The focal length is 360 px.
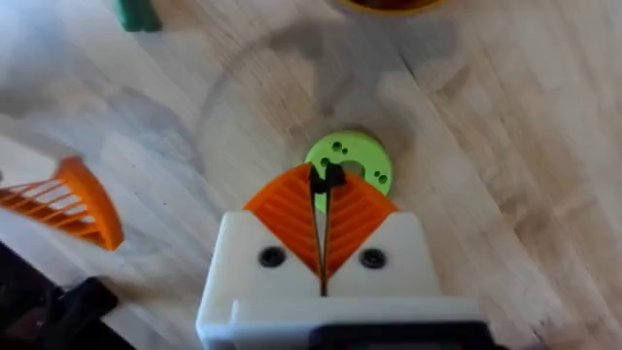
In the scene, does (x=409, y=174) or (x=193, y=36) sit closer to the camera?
(x=193, y=36)

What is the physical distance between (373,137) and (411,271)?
25.3 centimetres

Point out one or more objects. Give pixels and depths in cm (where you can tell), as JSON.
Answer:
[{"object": "small dark screw", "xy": [333, 176]}, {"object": "lime-green disc", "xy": [362, 160], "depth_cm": 35.0}]

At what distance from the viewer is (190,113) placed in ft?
1.142

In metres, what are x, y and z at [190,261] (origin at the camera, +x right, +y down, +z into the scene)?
(-0.139, 0.101, 0.396)

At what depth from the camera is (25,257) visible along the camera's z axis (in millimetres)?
387

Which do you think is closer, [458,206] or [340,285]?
[340,285]

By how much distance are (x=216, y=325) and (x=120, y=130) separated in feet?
1.027

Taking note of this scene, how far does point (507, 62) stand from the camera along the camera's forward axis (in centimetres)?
34.6

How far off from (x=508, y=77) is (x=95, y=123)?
1.340ft

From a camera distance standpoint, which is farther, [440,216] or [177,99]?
[440,216]

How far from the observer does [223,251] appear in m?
0.128

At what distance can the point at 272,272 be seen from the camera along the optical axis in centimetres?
11.6

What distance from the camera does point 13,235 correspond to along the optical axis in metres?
0.379

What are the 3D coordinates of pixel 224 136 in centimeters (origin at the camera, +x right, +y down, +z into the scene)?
(-9.1, -3.4, 35.6)

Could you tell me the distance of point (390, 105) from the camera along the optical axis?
1.160ft

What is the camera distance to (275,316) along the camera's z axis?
9.6cm

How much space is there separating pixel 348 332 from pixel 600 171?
421 mm
